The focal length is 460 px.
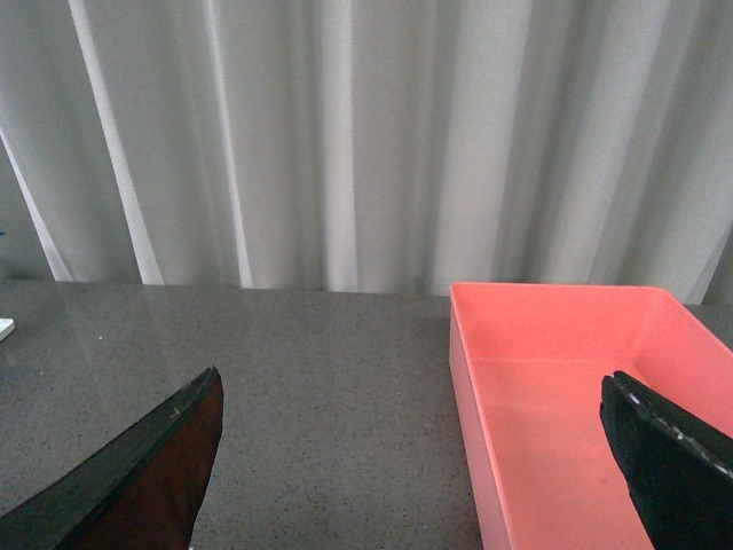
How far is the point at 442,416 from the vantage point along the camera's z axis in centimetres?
48.1

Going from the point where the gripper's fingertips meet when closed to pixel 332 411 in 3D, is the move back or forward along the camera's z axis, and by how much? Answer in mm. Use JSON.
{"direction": "forward", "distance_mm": 389}

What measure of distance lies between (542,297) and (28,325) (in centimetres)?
69.5

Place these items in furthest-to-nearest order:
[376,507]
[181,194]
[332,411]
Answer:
[181,194]
[332,411]
[376,507]

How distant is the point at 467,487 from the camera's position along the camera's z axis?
404 millimetres

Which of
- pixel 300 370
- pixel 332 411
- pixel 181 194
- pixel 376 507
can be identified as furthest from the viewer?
pixel 181 194

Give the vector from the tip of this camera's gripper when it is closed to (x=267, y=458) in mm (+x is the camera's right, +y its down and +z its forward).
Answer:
(-103, 149, 336)

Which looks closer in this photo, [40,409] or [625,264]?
[40,409]

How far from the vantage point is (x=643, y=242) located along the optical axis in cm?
69.1

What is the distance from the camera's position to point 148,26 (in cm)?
56.1

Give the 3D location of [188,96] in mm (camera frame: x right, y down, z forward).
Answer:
(-245, -253, 623)

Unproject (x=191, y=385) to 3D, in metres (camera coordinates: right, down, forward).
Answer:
(-0.035, 0.021, 0.091)

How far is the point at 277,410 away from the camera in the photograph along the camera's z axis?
492 mm

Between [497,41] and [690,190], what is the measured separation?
340 mm

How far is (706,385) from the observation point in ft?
1.457

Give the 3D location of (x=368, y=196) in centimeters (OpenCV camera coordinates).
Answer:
(0.2, -11.7, 63.5)

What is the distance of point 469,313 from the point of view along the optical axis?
1.796ft

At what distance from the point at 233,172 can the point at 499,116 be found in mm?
359

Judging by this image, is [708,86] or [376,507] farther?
[708,86]

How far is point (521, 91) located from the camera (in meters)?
0.561

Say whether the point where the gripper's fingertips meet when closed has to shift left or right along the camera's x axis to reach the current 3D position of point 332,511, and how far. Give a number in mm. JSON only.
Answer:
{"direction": "left", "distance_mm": 37}

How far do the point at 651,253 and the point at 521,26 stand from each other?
398mm

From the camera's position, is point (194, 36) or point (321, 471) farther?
point (194, 36)

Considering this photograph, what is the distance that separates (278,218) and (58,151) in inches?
12.63

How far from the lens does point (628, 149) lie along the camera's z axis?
56.8 cm

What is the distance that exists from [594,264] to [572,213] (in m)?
0.084

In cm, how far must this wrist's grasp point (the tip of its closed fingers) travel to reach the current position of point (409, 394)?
42.5
